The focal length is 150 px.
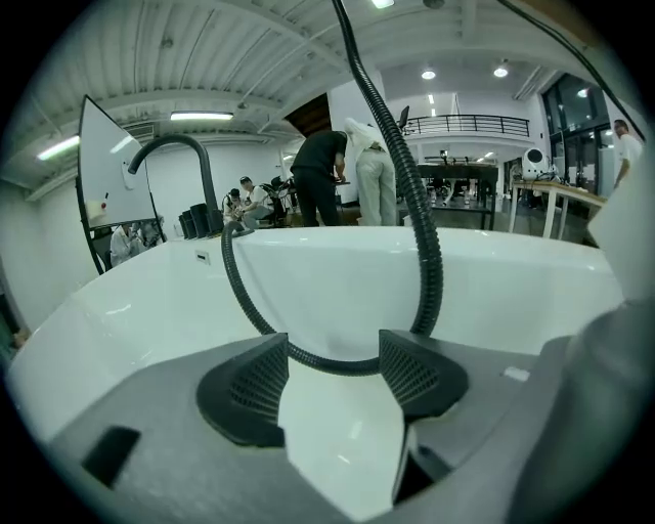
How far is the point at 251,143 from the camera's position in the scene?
3431 mm

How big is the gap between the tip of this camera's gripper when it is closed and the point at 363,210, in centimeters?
144.5

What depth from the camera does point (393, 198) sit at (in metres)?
1.419

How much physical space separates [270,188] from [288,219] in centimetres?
81.4

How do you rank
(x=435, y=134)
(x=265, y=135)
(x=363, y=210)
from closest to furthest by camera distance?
(x=363, y=210)
(x=265, y=135)
(x=435, y=134)

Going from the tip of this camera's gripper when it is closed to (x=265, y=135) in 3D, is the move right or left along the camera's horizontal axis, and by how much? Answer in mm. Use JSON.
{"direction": "left", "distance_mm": 1841}

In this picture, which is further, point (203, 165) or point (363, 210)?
point (363, 210)

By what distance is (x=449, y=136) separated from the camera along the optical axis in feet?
15.242

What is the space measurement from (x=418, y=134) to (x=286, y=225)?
284.06 inches

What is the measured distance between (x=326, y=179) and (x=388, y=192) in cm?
59.6

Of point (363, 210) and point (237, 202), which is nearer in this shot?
point (363, 210)

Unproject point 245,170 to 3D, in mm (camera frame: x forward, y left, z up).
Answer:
(3523, 2382, 2430)

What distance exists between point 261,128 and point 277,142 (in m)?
1.242

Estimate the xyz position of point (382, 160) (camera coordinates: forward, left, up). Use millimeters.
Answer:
(1163, -422, 858)

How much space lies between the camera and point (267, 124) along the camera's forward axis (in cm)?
279.0

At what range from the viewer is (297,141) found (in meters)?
4.475

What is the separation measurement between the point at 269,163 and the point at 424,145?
6818 mm

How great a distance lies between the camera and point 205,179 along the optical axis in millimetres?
265

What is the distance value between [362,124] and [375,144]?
0.282 m

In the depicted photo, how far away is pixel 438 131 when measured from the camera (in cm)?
477.4

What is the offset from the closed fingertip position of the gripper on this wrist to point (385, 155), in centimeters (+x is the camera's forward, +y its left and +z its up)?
(105.3, -44.8, 97.0)

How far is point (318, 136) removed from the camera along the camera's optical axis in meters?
1.257

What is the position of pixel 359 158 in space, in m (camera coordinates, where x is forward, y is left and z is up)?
(1.179, -0.229, 0.875)

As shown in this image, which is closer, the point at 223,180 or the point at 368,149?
the point at 368,149

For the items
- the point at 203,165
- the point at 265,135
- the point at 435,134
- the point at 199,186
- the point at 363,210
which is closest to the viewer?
the point at 203,165

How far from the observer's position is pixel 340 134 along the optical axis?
1.275 meters
